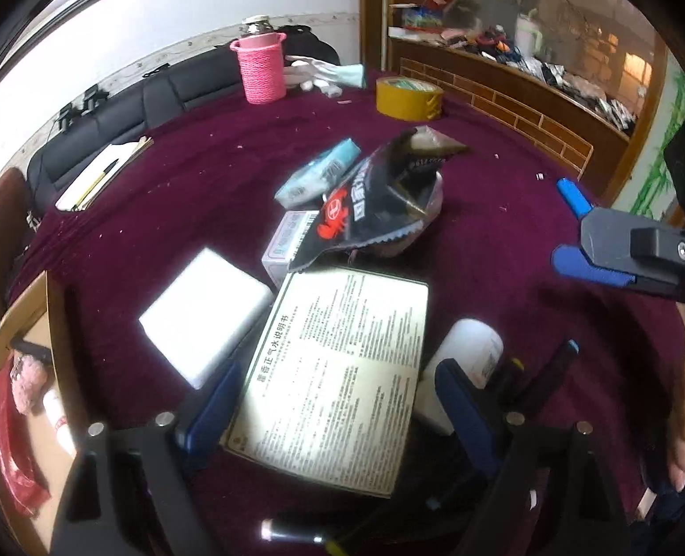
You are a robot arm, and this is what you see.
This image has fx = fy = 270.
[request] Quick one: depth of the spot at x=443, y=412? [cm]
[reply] 10.6 cm
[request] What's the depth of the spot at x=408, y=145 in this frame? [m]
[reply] 0.134 m
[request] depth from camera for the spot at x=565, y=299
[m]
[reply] 0.172 m
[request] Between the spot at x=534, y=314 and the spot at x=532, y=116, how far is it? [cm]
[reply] 92.3 cm
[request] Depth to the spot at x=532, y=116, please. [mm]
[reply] 644 mm
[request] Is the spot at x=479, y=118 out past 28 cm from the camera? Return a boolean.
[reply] True
